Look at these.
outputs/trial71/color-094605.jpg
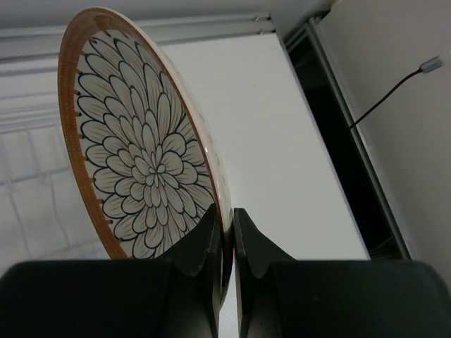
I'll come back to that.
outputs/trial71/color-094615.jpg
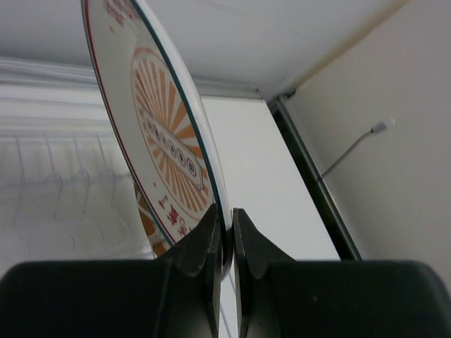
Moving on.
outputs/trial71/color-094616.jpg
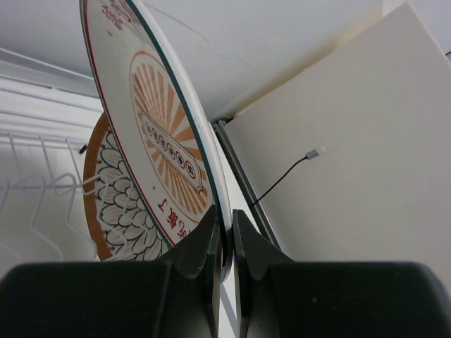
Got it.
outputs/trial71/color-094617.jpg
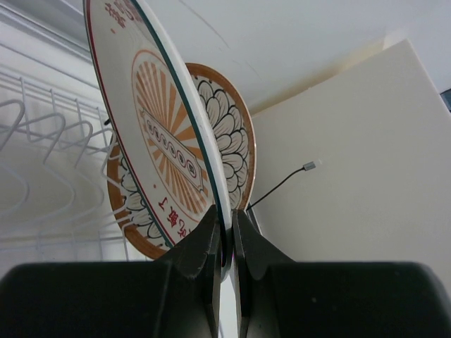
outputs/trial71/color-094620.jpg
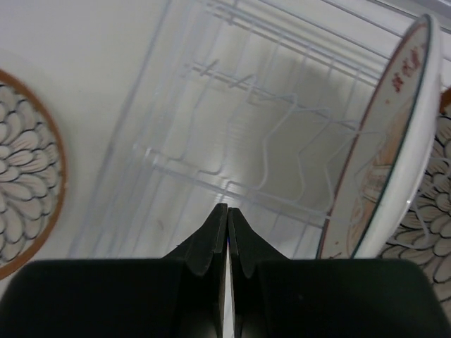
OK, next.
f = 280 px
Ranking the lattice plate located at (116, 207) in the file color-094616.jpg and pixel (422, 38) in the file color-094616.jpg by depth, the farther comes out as pixel (422, 38) in the file color-094616.jpg.
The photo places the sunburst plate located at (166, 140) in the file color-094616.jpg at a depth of 7 inches.
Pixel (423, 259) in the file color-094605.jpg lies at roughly 27 inches from the camera.
